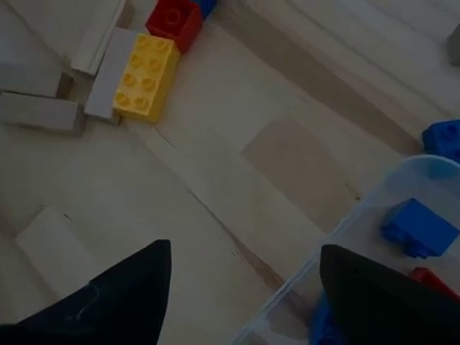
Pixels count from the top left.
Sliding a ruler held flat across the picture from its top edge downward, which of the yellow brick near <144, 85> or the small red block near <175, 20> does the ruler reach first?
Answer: The small red block
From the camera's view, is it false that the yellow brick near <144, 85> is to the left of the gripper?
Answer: No
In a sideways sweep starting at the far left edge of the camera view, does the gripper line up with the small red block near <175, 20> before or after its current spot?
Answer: Before
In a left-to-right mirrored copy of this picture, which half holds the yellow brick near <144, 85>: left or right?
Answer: Right
